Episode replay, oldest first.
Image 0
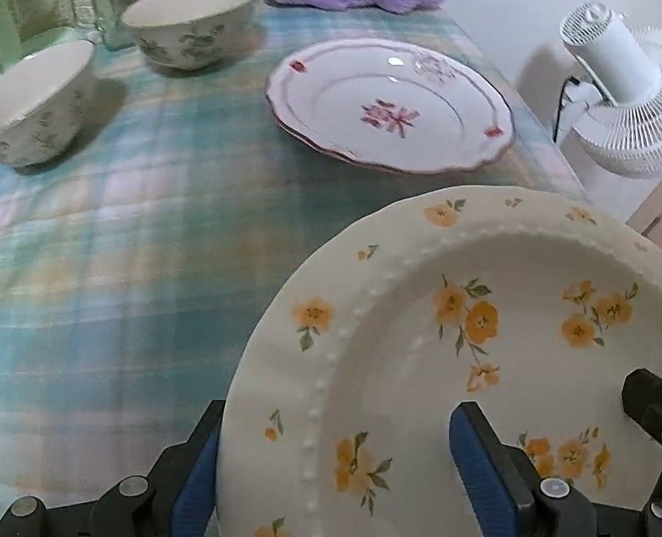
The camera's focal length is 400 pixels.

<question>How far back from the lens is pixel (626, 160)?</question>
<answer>0.456 m</answer>
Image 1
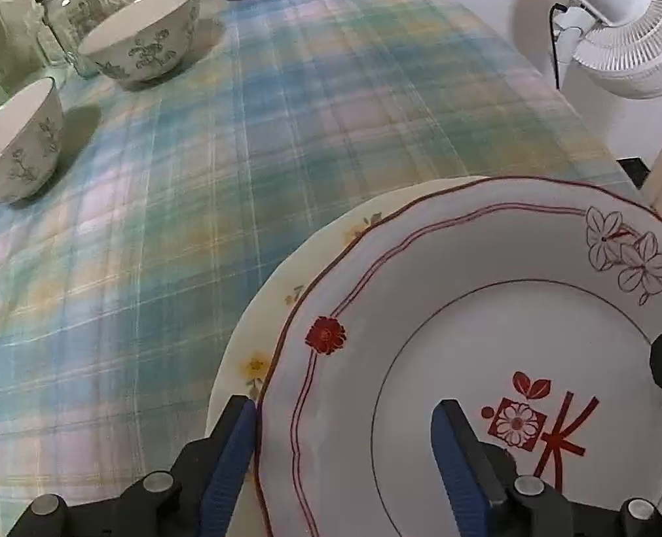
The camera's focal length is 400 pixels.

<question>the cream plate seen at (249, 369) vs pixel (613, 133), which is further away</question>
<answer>pixel (613, 133)</answer>
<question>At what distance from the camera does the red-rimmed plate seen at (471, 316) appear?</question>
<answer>0.132 m</answer>
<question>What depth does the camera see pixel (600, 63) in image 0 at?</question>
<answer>0.410 m</answer>
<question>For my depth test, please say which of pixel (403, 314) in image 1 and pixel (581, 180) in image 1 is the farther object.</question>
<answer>pixel (581, 180) in image 1</answer>
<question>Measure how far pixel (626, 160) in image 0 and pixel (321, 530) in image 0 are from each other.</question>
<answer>0.614 m</answer>
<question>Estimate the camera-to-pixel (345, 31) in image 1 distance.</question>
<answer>0.316 m</answer>
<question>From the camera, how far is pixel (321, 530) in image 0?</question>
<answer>0.082 m</answer>
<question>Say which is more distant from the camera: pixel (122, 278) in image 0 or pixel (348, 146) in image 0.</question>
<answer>pixel (348, 146) in image 0</answer>
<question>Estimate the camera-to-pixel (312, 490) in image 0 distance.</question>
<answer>0.088 m</answer>
